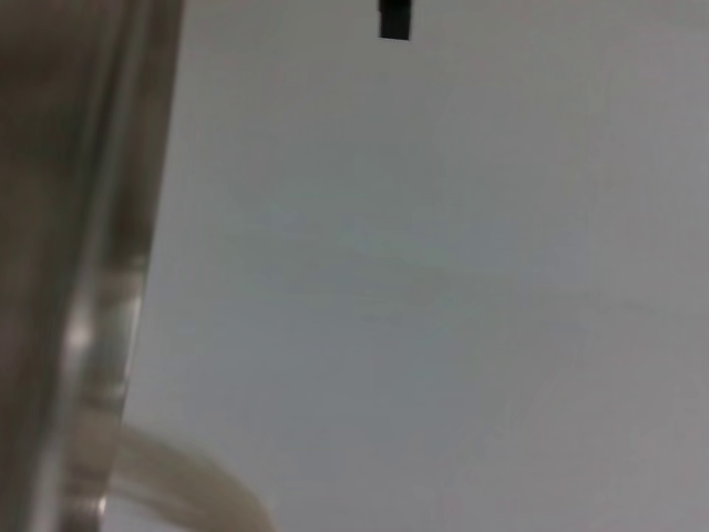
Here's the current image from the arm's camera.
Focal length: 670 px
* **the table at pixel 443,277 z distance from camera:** 50.4cm
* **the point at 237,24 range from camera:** 53.0cm
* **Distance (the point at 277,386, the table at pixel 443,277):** 14.8cm
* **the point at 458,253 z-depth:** 50.5cm
